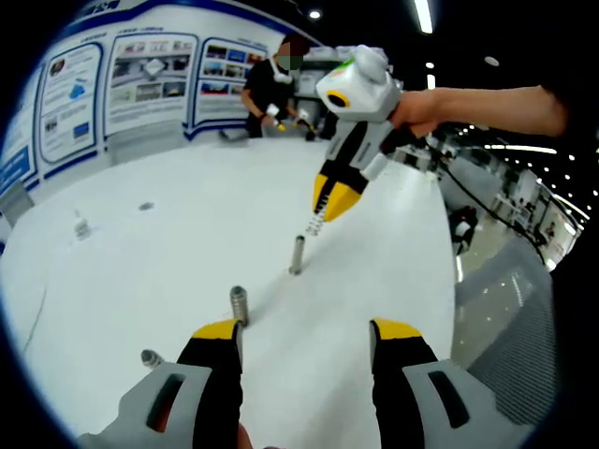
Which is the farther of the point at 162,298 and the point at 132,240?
the point at 132,240

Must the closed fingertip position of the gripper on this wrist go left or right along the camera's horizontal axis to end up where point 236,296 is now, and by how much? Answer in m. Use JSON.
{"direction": "left", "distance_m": 0.060}

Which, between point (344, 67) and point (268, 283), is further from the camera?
point (268, 283)

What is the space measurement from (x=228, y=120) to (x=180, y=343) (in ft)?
8.325

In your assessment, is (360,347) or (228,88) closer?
(360,347)

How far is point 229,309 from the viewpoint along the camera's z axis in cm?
20.0

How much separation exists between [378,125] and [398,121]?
0.092ft

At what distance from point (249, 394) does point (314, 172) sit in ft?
2.196

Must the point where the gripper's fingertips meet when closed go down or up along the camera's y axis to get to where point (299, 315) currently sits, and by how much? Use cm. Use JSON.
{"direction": "down", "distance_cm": 4.0}

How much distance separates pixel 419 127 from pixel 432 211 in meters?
0.492

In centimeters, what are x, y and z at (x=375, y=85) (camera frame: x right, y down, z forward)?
(7.2, -14.2, 15.0)

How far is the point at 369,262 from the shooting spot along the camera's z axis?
0.310 metres

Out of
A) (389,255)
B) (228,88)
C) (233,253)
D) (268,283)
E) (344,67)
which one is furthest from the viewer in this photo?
(228,88)

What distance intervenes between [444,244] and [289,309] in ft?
1.355

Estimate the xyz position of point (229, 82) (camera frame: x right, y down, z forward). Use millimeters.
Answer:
(-856, -1719, 1761)

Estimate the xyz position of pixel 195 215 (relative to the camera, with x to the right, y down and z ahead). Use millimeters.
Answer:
(-207, -25, 343)

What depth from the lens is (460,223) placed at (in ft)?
2.484

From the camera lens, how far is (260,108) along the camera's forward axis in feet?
3.892

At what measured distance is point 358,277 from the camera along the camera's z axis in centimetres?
27.7

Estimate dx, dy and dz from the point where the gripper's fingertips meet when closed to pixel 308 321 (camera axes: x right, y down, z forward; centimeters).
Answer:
(0.3, 4.5, 9.0)

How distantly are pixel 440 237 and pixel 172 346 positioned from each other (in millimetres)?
578

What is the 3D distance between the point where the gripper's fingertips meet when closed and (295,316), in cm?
10.2

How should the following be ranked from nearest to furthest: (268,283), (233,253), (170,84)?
(268,283) < (233,253) < (170,84)

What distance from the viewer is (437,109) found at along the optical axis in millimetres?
176

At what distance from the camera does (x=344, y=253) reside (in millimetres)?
320

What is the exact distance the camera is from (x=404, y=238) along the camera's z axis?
393 millimetres

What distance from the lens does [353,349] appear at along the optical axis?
17.9 centimetres
